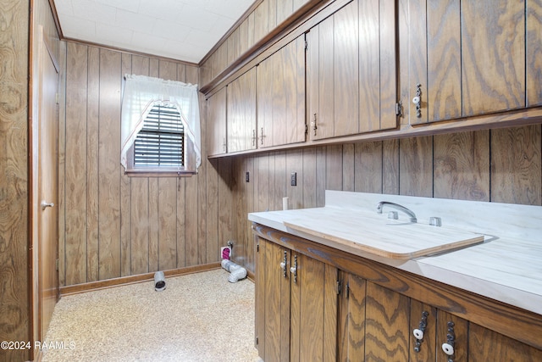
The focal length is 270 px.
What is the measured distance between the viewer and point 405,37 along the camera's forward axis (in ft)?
3.93

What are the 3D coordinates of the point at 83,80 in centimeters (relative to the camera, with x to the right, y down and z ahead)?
(-205, -109, 299)

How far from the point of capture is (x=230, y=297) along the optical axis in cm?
281

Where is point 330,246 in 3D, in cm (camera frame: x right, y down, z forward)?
(26, 28, 120)

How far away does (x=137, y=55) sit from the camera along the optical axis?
128 inches

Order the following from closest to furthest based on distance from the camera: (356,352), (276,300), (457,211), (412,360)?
(412,360) → (356,352) → (457,211) → (276,300)

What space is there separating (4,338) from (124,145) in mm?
2050

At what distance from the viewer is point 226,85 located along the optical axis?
3016 millimetres

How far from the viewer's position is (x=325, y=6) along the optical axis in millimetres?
1625

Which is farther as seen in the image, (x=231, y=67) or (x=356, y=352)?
(x=231, y=67)

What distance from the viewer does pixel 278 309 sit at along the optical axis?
5.18 ft

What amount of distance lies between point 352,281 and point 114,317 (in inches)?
91.4

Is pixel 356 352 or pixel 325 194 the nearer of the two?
pixel 356 352

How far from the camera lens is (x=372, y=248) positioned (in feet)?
3.06

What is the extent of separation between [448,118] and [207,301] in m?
2.57

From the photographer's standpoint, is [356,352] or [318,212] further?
[318,212]

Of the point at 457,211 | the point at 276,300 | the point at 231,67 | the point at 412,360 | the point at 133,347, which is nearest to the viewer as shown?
the point at 412,360

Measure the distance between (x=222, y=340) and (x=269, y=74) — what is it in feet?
6.89

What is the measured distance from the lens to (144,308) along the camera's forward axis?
102 inches

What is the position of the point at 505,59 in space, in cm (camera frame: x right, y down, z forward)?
(77, -40, 90)

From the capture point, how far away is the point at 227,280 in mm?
3260

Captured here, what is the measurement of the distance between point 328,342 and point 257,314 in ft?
2.23

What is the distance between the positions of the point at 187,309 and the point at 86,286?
131cm
